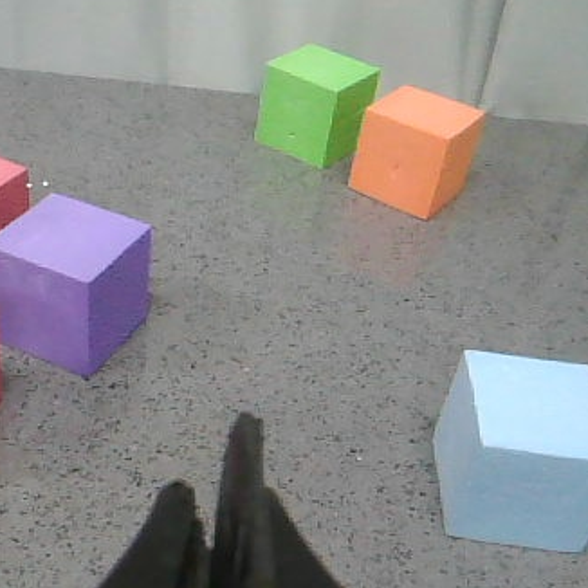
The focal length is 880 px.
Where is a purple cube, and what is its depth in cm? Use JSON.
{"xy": [67, 266], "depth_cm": 41.4}
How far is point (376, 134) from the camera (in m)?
0.586
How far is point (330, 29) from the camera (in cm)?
70.2
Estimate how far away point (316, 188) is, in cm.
61.6
